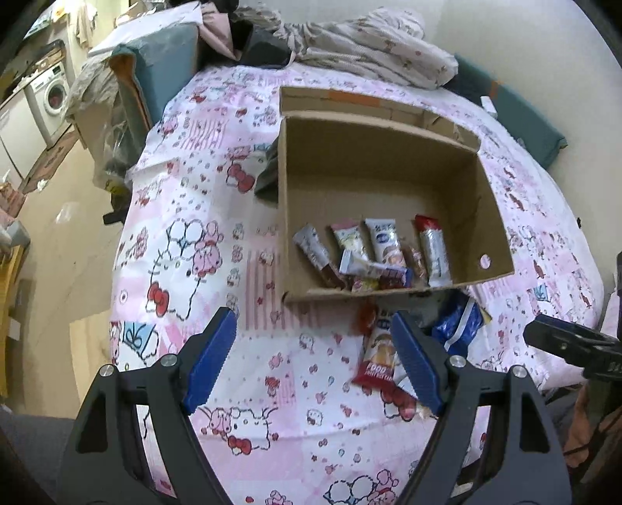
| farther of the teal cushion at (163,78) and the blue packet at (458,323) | The teal cushion. |
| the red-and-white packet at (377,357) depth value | 8.9 inches. |
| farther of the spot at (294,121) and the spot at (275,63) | The spot at (275,63). |
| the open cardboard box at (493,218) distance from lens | 10.0 inches. |
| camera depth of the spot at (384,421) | 7.8 inches. |
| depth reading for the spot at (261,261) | 11.1 inches. |
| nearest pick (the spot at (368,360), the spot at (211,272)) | The spot at (368,360). |
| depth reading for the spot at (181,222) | 11.4 inches. |
